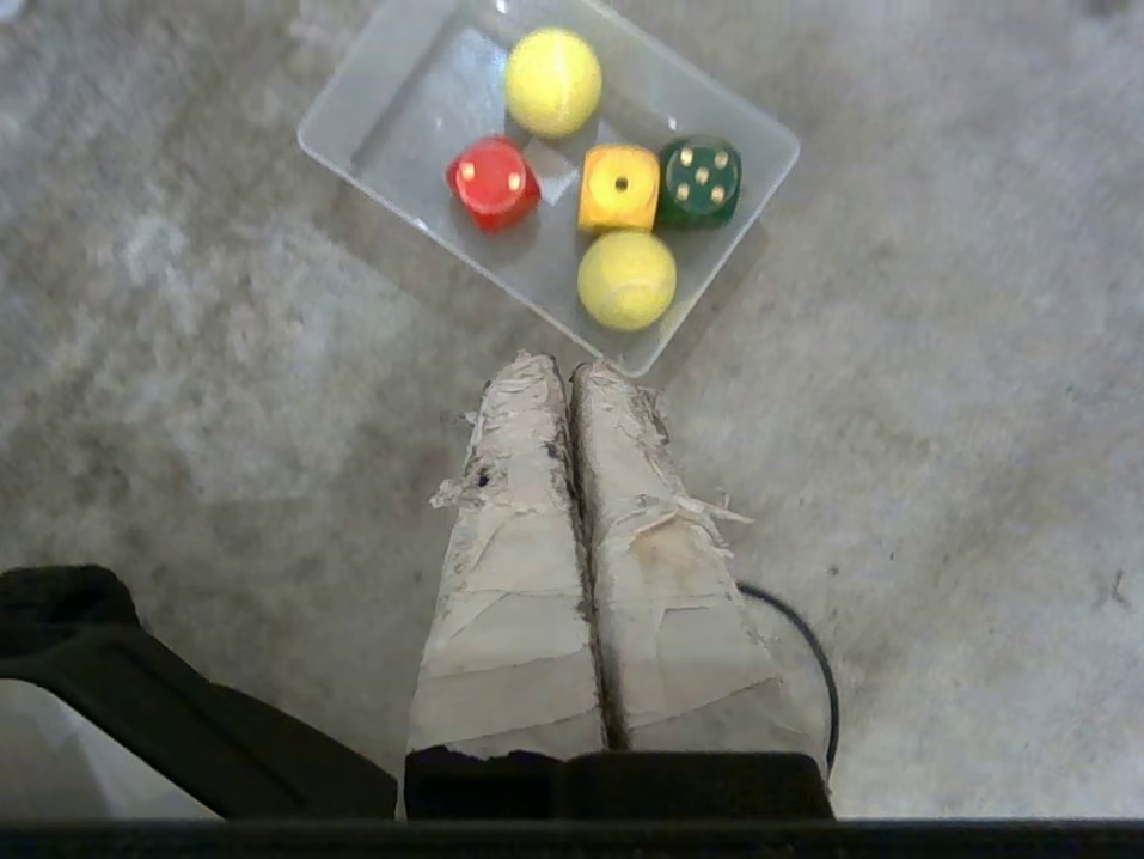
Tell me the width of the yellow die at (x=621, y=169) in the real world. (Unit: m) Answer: Around 0.050 meters, I'd say.
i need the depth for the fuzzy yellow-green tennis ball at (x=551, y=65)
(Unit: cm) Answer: The fuzzy yellow-green tennis ball at (x=551, y=65) sits about 48.5 centimeters away.
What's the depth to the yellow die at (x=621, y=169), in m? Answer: About 0.494 meters from the camera.
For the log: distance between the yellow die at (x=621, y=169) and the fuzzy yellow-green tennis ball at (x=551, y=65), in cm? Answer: 7.8 centimeters
